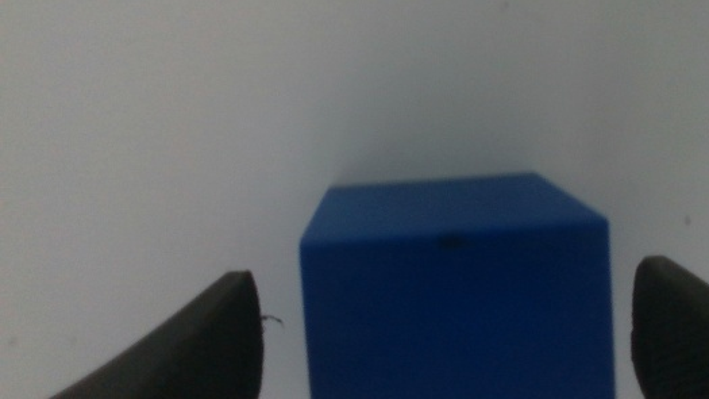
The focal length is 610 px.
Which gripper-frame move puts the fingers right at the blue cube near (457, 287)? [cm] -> The end effector reaches the blue cube near (457, 287) with its fingertips after moving 0.1 centimeters left, 1.2 centimeters up and 1.1 centimeters back.
